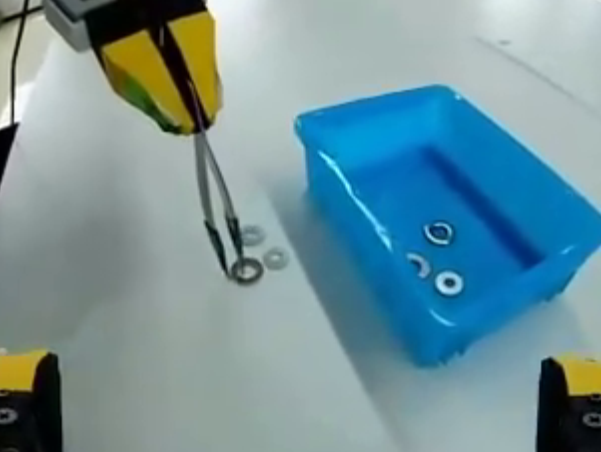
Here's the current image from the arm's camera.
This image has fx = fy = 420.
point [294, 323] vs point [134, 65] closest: point [134, 65]
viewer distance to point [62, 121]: 38 cm
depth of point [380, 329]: 21 cm
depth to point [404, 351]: 20 cm
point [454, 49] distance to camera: 46 cm
